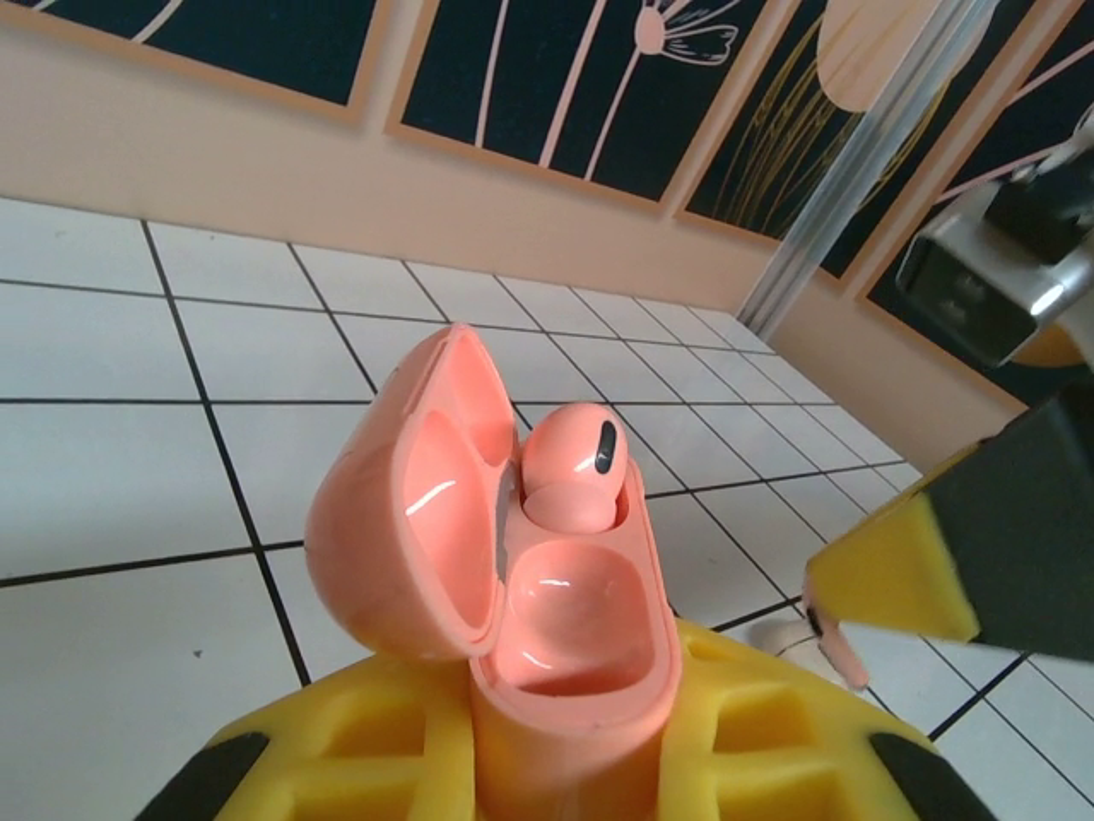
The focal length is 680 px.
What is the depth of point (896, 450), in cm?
80.6
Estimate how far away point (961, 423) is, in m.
0.76
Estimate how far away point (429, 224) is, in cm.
58.4
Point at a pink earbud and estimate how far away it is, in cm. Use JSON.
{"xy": [575, 452], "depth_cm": 9.1}
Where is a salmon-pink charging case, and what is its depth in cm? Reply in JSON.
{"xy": [416, 520], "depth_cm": 6.5}
